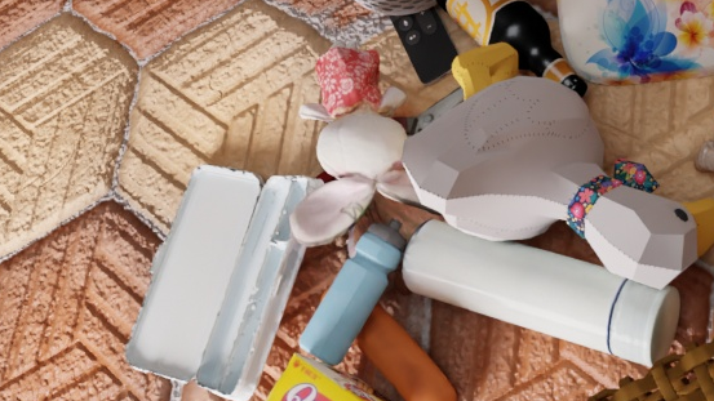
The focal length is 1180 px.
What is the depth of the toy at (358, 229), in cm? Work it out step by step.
Opposite edges: (340, 237), (410, 293)
Real span parallel to the image plane: about 8.1 cm
Span in pixels = sqrt((410 - 340)^2 + (293 - 237)^2) = 90 px
Distance from the camera = focal length * real span / span in pixels = 1180 * 8.1 / 90 = 106.2 cm
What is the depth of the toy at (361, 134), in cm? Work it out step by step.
Opposite edges: (337, 46), (320, 246)
Real span parallel to the image plane: about 18.2 cm
Span in pixels = sqrt((337 - 320)^2 + (246 - 46)^2) = 201 px
Distance from the camera = focal length * real span / span in pixels = 1180 * 18.2 / 201 = 106.8 cm
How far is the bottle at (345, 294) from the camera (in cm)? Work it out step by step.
Opposite edges: (395, 223), (315, 358)
Real span parallel to the image plane: about 13.3 cm
Span in pixels = sqrt((395 - 315)^2 + (358 - 223)^2) = 157 px
Distance from the camera = focal length * real span / span in pixels = 1180 * 13.3 / 157 = 100.0 cm
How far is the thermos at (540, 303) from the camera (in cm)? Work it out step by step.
Opposite edges: (404, 249), (675, 333)
Real span parallel to the image plane: about 23.3 cm
Span in pixels = sqrt((675 - 404)^2 + (333 - 249)^2) = 284 px
Distance from the camera = focal length * real span / span in pixels = 1180 * 23.3 / 284 = 96.8 cm
